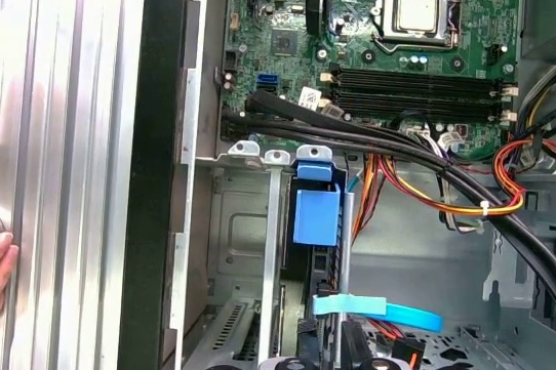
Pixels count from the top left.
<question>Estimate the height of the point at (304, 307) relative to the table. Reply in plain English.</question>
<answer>It's 15.1 centimeters up.</answer>
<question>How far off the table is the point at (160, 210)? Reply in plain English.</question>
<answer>It's 17.4 centimeters up.</answer>
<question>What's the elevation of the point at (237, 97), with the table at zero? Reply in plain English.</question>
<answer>It's 1.8 centimeters up.</answer>
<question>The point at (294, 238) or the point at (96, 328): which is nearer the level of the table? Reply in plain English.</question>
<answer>It's the point at (96, 328).</answer>
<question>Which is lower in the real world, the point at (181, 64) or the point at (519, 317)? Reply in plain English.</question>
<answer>It's the point at (519, 317).</answer>
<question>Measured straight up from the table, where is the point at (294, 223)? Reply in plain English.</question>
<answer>It's 15.4 centimeters up.</answer>
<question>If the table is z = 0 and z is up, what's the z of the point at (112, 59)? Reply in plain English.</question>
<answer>Its height is 0.0 centimeters.</answer>
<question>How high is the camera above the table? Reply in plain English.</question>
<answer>It's 35.3 centimeters up.</answer>
